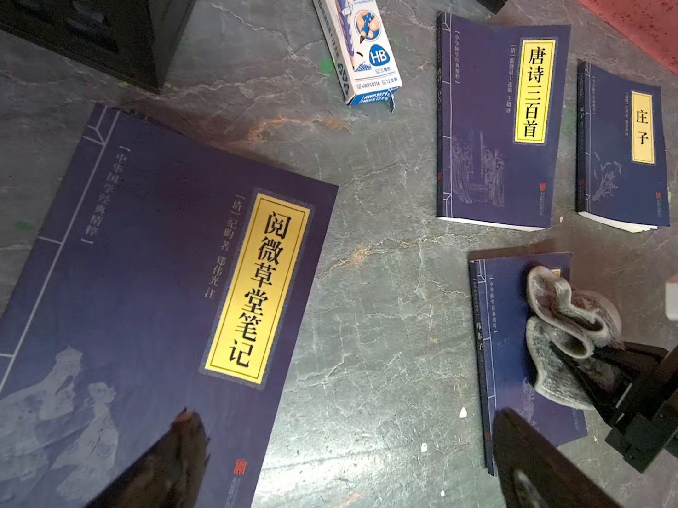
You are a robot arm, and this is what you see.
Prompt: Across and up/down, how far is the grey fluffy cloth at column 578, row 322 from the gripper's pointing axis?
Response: Move 8.4 in right and 3.9 in down.

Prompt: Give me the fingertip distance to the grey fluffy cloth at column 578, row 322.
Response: 11.4 in from the fingertips.

